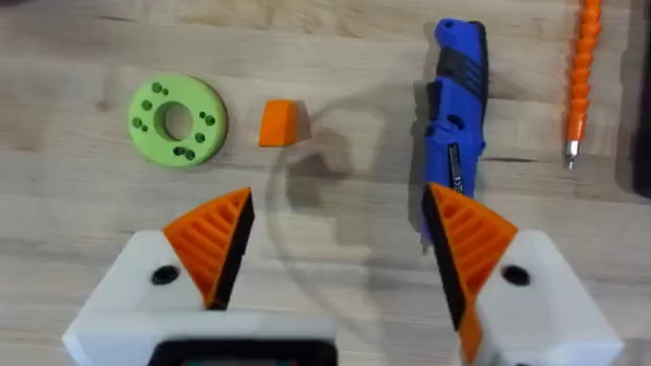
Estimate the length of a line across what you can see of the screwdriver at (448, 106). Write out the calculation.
Actual span ~ 5.1 cm
Edges: (426, 105), (485, 109)
Span in pixels = sqrt((485 - 426)**2 + (109 - 105)**2) = 59 px
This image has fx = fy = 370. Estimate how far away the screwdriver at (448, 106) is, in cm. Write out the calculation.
Depth = focal length * actual span / span in pixels = 370 * 5.1 / 59 = 32.0 cm
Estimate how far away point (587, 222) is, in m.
0.37
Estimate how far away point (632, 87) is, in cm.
35.6
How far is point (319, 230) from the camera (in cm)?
37.9
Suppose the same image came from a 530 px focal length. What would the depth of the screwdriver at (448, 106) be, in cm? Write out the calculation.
Depth = focal length * actual span / span in pixels = 530 * 5.1 / 59 = 45.8 cm
